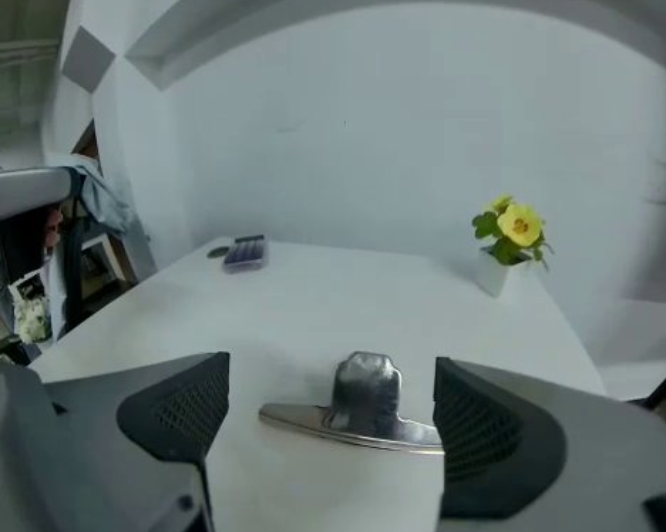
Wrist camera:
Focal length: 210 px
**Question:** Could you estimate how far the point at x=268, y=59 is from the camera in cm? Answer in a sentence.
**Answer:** It's roughly 41.8 centimetres from the lens.

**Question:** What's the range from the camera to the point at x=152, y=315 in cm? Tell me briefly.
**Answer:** Roughly 29.9 centimetres.

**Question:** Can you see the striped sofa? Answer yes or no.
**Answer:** no

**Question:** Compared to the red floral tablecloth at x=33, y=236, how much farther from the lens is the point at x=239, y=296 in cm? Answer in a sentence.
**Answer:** I don't see any red floral tablecloth in this image.

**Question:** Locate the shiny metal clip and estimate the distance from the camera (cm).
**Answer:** x=357, y=414, 15.6 centimetres

